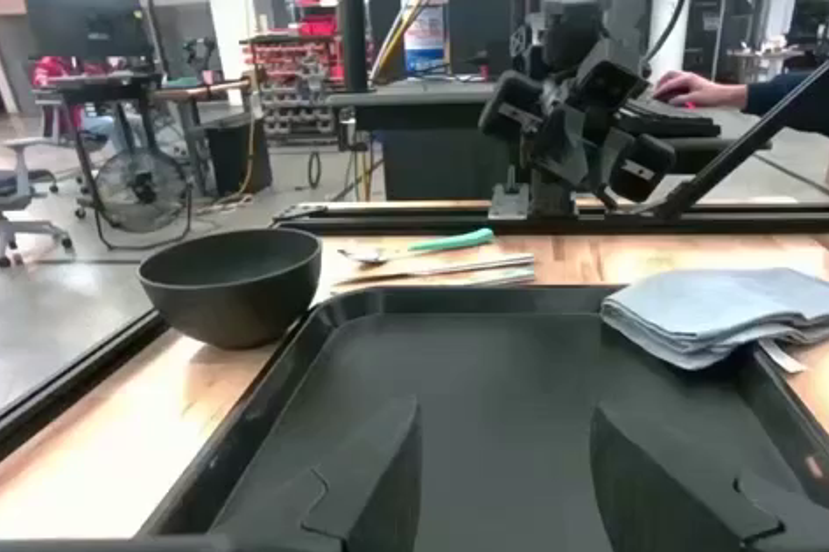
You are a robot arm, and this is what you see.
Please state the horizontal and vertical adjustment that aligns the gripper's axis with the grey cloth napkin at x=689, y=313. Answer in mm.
In the end effector's frame, pointing the fingers straight at the grey cloth napkin at x=689, y=313 calls for a shift of 174 mm right and 92 mm down.

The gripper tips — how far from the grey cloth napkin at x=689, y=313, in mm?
The grey cloth napkin at x=689, y=313 lies roughly 381 mm from the fingertips.

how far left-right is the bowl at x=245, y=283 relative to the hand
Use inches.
To line the gripper up with the bowl at x=245, y=283, it needs to move 6.8 in left.

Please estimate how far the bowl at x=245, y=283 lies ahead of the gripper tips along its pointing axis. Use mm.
The approach-axis offset between the TCP and the bowl at x=245, y=283 is 322 mm.

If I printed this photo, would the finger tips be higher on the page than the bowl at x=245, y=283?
No.

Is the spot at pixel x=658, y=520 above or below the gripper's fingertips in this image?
In the image, the spot at pixel x=658, y=520 is below the gripper's fingertips.

